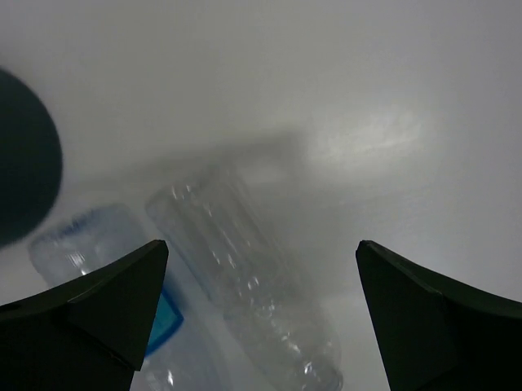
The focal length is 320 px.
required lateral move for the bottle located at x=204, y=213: Left
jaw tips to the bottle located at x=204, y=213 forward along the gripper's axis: 85 mm
